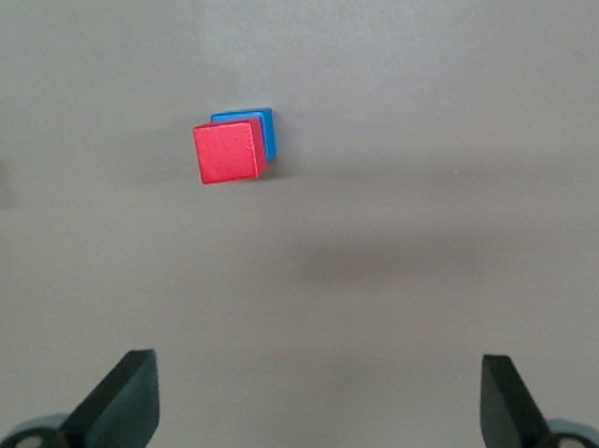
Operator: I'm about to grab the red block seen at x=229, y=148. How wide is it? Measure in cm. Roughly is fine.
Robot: approx. 5 cm
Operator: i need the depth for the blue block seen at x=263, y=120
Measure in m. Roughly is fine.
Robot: approx. 0.51 m
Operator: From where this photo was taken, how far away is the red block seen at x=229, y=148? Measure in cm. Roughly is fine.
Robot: approx. 45 cm
